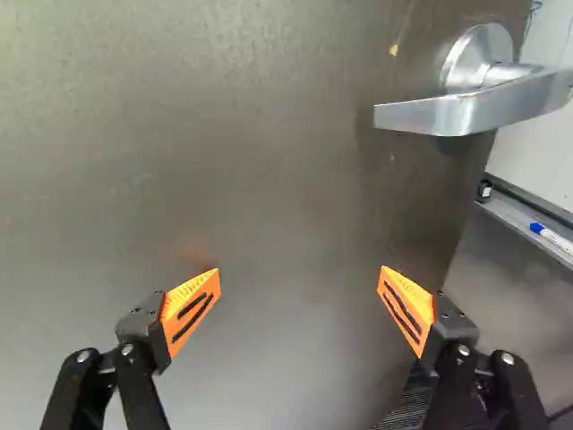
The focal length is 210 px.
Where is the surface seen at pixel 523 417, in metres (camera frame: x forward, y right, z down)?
(0.075, 0.086, 0.073)

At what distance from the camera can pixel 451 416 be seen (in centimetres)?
7.8

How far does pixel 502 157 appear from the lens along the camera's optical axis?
0.587 metres

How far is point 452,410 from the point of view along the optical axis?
8.0 centimetres

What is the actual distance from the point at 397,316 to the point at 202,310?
145 mm

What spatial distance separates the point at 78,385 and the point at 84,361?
13 mm

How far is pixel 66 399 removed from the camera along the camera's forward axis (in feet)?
0.266

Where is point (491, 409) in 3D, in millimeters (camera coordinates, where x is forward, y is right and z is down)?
(96, 93, 87)

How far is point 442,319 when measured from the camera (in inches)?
4.70

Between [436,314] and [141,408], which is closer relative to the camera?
[141,408]

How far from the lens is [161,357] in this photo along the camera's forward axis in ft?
0.380

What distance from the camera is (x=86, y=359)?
98mm

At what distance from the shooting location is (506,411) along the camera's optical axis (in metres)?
0.083

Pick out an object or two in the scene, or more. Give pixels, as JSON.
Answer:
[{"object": "marker", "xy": [556, 241]}]

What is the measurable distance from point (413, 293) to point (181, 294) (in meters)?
0.153

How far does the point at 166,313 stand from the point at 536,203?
814 millimetres
